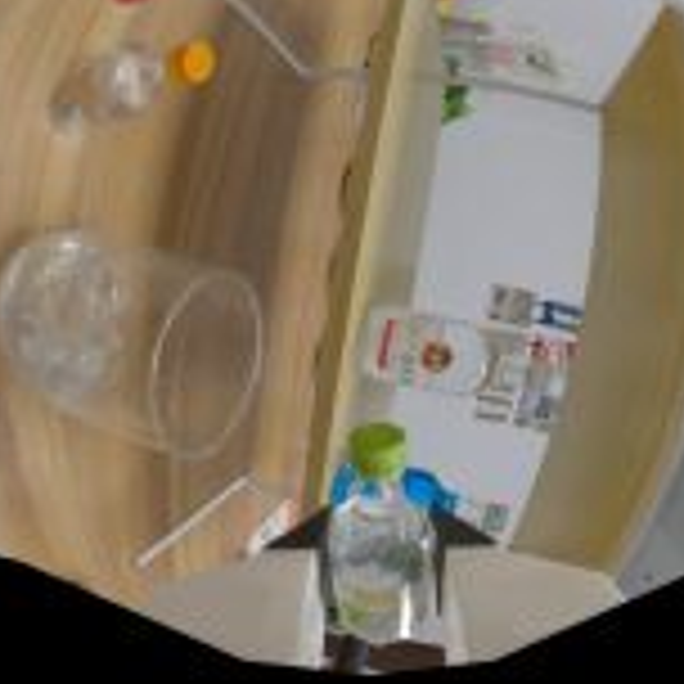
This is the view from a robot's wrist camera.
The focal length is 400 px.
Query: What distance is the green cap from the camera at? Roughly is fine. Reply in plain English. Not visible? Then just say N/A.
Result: About 10 centimeters.
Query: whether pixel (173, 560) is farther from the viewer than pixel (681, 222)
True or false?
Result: True.
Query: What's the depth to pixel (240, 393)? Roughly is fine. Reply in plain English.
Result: Pixel (240, 393) sits about 14 centimeters away.
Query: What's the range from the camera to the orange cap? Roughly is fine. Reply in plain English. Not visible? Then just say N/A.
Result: 11 centimeters, roughly.
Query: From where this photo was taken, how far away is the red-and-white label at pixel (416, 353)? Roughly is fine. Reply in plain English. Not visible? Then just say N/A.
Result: I'd estimate 18 centimeters.
